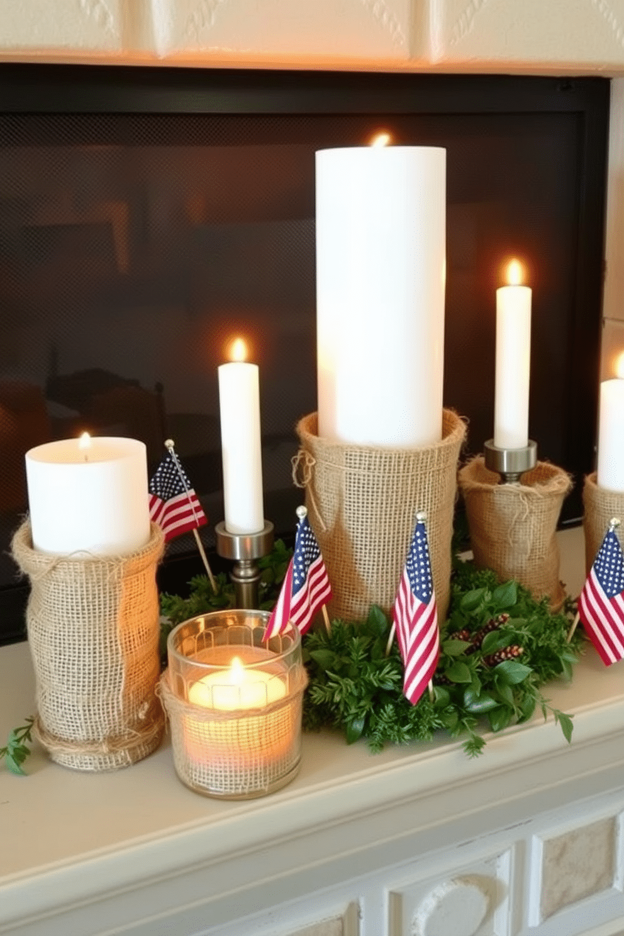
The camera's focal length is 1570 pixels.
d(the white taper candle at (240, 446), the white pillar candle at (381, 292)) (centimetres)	13.8
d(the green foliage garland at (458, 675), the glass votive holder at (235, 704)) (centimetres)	15.3
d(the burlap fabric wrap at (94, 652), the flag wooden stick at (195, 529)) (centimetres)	17.3
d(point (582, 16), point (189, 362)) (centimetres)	38.6
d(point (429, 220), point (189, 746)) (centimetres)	36.8
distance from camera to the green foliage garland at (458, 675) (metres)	1.015
